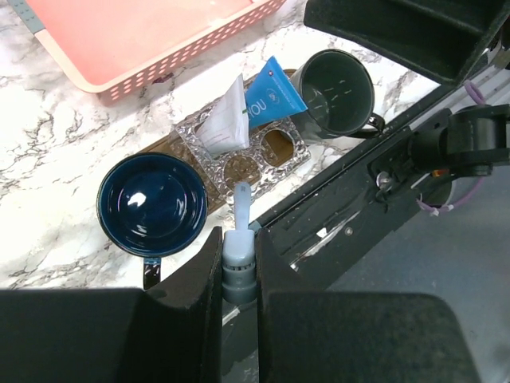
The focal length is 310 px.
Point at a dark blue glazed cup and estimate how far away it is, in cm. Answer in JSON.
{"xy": [153, 195], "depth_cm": 33.6}
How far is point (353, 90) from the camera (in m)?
0.36
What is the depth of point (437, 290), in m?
0.52
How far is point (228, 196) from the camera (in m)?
0.29
